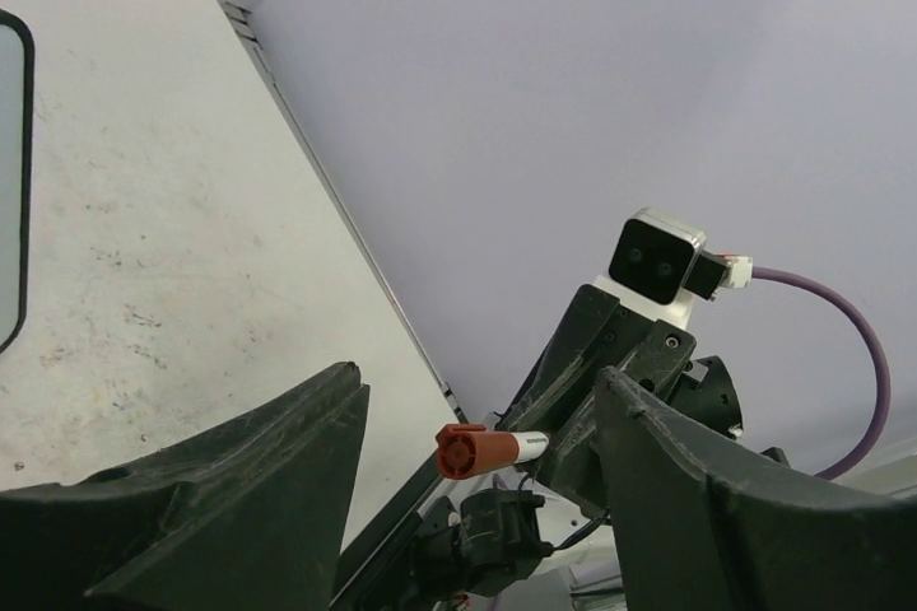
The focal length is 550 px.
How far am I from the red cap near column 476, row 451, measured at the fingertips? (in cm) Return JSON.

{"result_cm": 2.3}

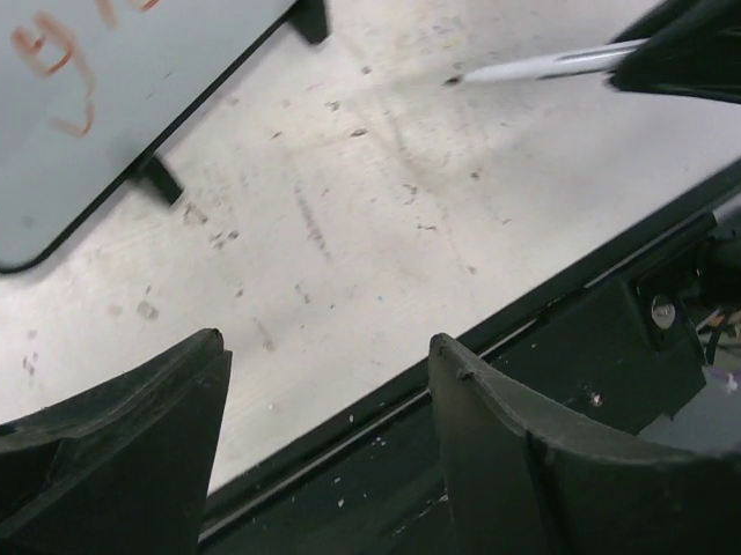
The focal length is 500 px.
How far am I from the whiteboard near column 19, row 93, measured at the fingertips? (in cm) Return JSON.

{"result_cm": 14.5}

